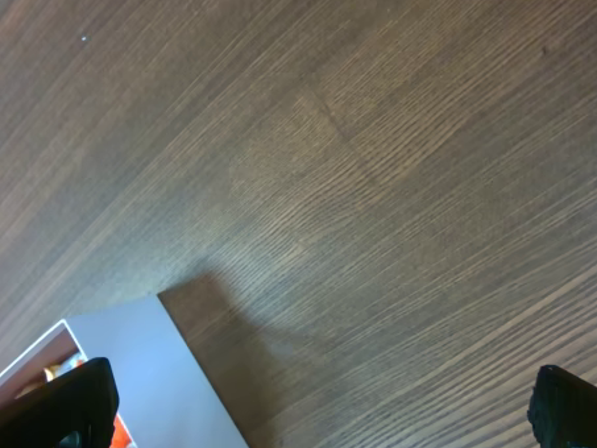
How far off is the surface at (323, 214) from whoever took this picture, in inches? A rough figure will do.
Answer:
13 inches
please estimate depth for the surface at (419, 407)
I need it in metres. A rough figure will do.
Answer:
0.30 metres
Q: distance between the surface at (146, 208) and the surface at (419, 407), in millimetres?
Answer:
275 millimetres
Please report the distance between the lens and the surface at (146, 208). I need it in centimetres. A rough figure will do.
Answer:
38 centimetres
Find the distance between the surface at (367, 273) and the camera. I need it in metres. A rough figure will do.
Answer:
0.31 metres
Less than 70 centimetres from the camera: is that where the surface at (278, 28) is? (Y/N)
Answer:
Y
